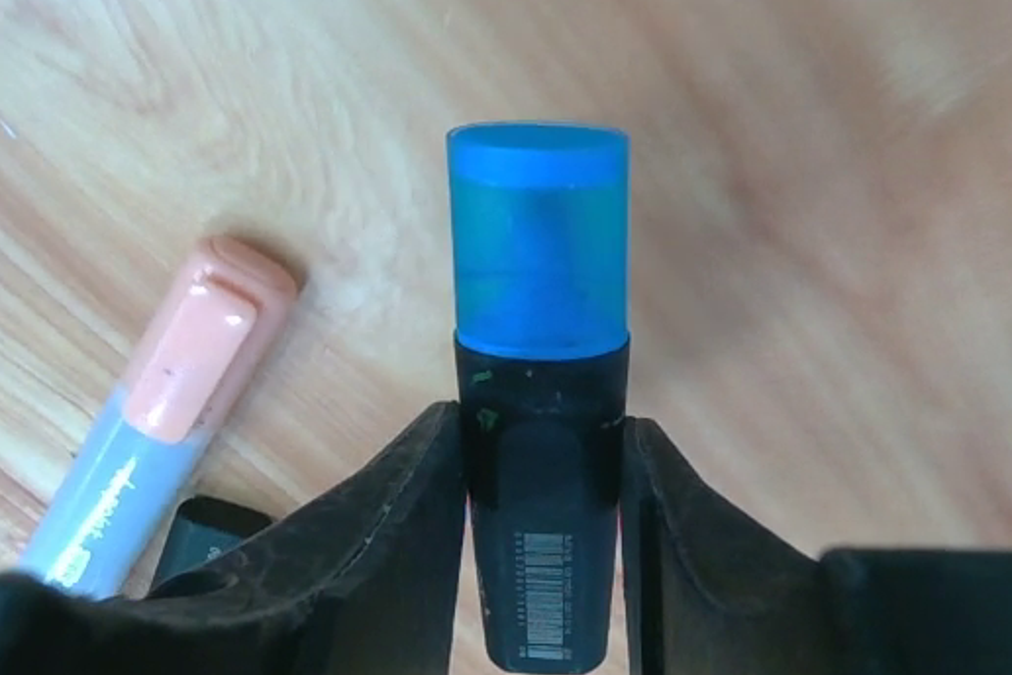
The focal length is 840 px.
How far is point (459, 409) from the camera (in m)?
0.135
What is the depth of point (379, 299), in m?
0.191
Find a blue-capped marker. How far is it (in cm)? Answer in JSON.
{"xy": [540, 173], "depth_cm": 11.2}
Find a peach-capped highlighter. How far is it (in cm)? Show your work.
Pixel: (218, 322)
Endpoints: (110, 394), (204, 447)
Apparent span = √((204 - 110)² + (447 - 394)²) = 108 px
Physical span ≈ 2.3 cm
Distance = focal length × physical span / apparent span = 840 × 2.3 / 108 = 17.9 cm
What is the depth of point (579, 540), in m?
0.087
